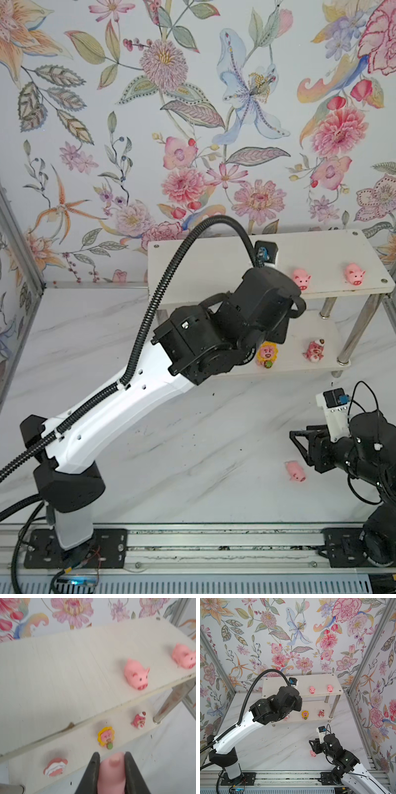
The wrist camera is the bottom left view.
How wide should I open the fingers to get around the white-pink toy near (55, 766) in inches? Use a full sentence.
To grasp the white-pink toy near (55, 766), the gripper must open about 1.7in.
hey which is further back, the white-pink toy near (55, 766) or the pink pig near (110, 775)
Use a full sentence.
From the camera's viewpoint, the farther of the white-pink toy near (55, 766) and the pink pig near (110, 775) is the white-pink toy.
